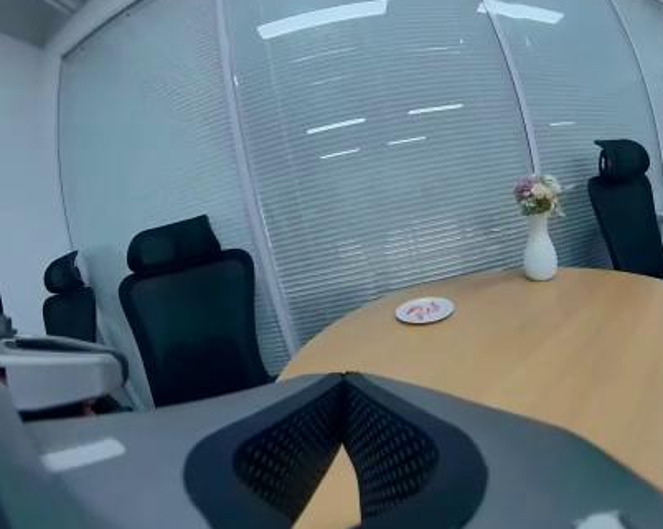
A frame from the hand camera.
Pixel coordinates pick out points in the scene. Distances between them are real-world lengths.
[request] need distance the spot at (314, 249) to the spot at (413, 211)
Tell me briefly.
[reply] About 38.0 centimeters.
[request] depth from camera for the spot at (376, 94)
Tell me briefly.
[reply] The spot at (376, 94) sits about 76.0 centimeters away.
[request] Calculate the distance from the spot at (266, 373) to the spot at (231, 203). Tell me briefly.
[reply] That's roughly 62.3 centimeters.
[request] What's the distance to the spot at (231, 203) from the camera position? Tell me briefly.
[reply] Close to 87.4 centimeters.
